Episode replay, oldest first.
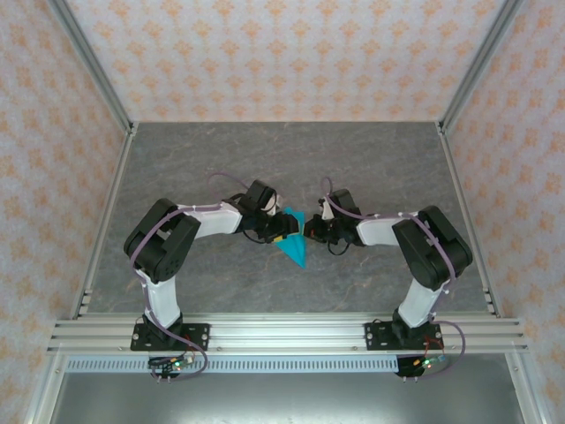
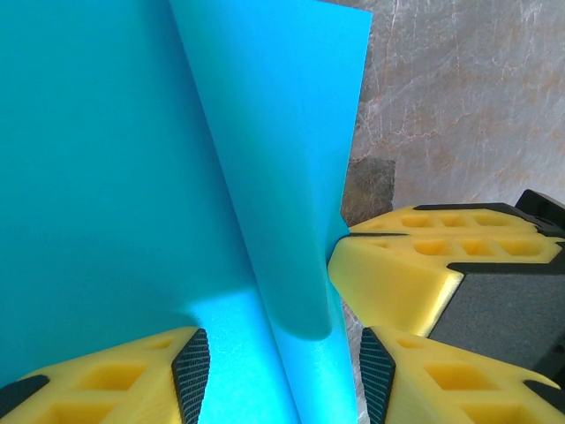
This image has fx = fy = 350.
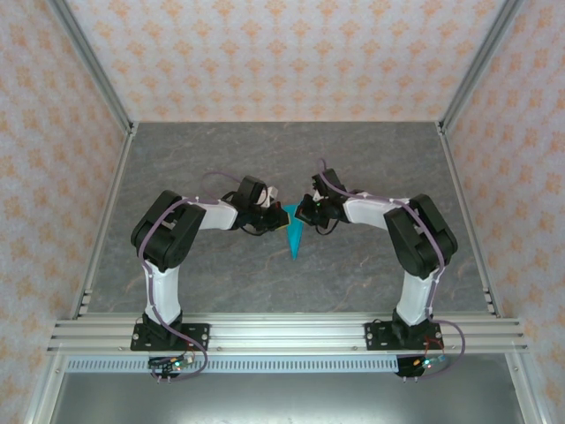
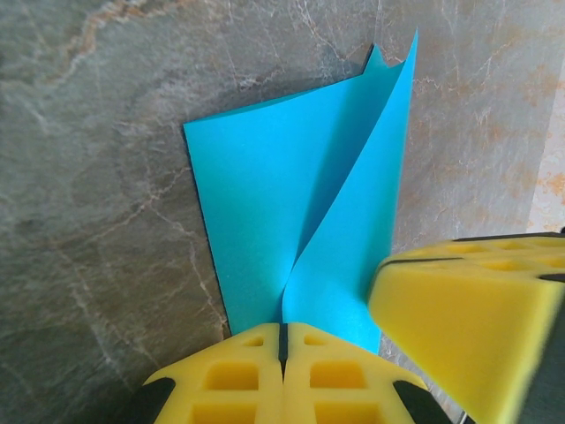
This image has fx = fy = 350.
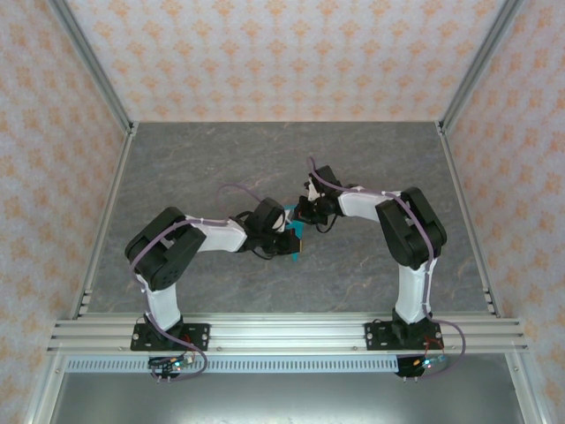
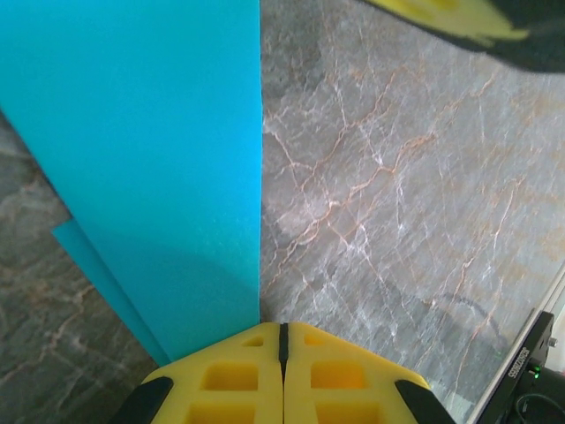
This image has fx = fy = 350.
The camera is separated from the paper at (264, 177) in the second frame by 3 inches.
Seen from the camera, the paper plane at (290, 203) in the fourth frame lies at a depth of 3 inches.
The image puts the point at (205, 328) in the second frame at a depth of 4 inches.
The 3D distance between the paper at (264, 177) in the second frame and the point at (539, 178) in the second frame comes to 13 inches.
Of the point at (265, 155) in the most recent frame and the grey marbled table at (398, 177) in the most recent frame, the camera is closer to the point at (265, 155) in the most recent frame.
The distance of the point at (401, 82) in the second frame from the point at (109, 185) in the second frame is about 4 inches.
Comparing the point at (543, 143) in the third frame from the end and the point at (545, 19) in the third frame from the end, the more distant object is the point at (543, 143) in the third frame from the end.
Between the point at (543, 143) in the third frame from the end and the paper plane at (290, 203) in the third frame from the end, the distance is 20 inches.
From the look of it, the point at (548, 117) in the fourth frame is 17 inches from the camera.
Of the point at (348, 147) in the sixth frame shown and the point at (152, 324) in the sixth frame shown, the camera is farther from the point at (348, 147) in the sixth frame shown.
